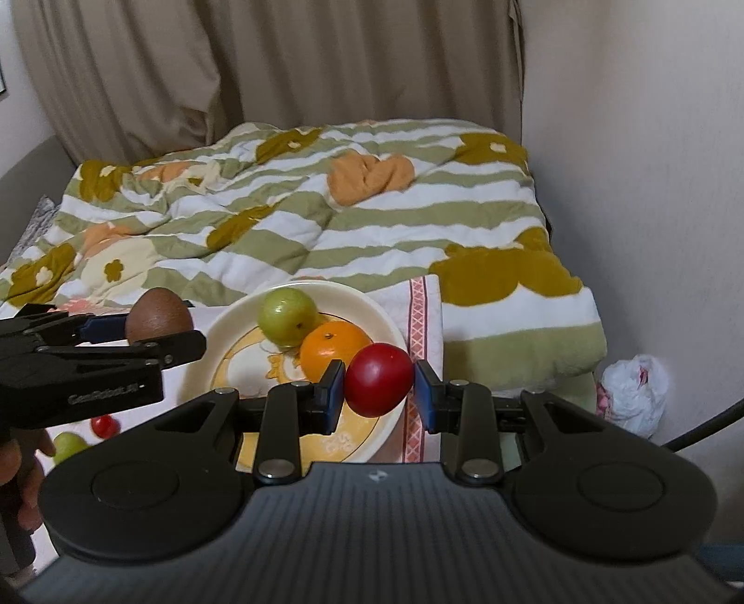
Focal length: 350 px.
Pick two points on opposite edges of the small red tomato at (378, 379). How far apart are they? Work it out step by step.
Physical size: about 3.1 cm
Opposite edges: (361, 415), (394, 346)
Size in the image = sqrt((394 - 361)^2 + (415 - 346)^2) = 76 px
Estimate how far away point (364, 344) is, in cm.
26.1
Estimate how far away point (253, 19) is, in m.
0.913
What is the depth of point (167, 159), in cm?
114.9
